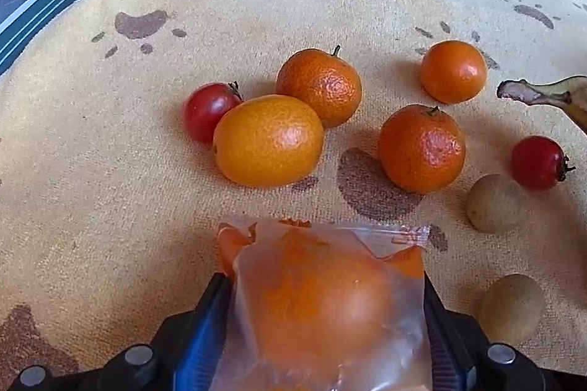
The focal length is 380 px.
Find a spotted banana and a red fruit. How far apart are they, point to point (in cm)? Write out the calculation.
Spotted banana: at (585, 99), depth ≈ 15.6 cm
Red fruit: at (209, 102), depth ≈ 16.1 cm
Offset in the image plane ≈ 18.3 cm
Depth offset = 16.1 - 15.6 = 0.5 cm
Straight-line distance = √(offset in the image plane² + depth offset²) = √(18.3² + 0.5²) = 18.3 cm
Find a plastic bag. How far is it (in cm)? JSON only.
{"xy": [323, 376], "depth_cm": 7.9}
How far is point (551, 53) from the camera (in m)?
0.275
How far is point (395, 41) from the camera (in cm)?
24.6
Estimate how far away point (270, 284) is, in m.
0.096
